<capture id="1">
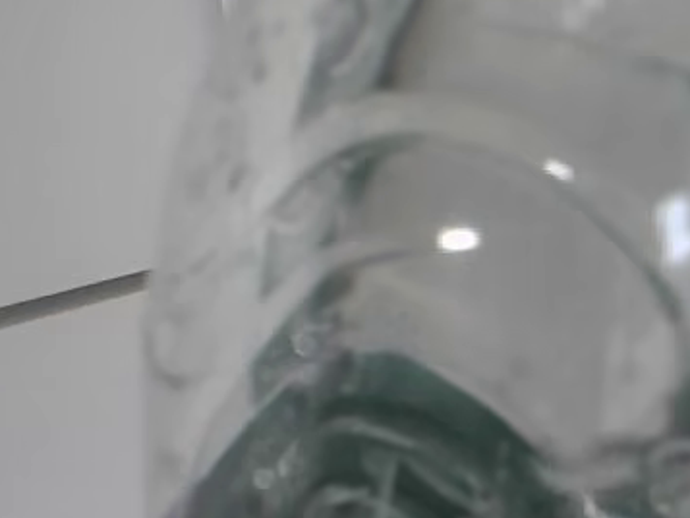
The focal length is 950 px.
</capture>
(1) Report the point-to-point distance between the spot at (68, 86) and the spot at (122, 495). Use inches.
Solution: Approximately 6.6 inches
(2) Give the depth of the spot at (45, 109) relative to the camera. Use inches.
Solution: Approximately 14.2 inches
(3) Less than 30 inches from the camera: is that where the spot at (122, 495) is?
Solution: Yes
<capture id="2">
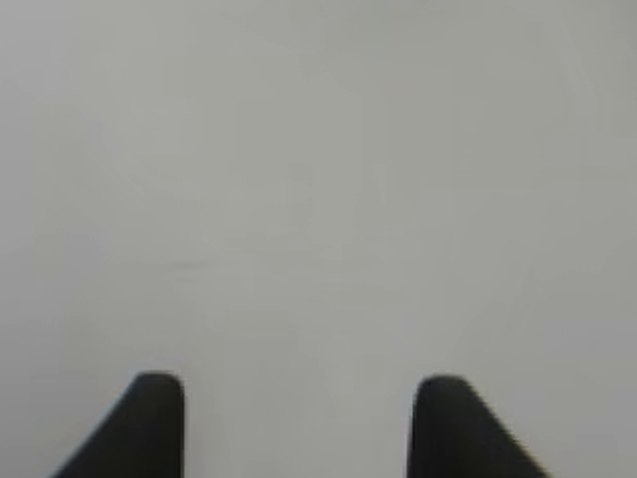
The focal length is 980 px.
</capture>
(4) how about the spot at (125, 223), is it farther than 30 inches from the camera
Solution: No
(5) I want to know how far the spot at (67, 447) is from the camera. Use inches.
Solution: Approximately 13.8 inches
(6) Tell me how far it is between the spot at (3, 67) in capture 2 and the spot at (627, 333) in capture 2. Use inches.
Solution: Approximately 11.8 inches
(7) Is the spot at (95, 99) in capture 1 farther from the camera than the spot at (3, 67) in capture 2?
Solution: No
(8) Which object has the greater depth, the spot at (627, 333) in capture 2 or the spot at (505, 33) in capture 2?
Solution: The spot at (505, 33) in capture 2
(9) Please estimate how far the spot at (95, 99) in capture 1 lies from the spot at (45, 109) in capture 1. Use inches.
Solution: Approximately 0.7 inches
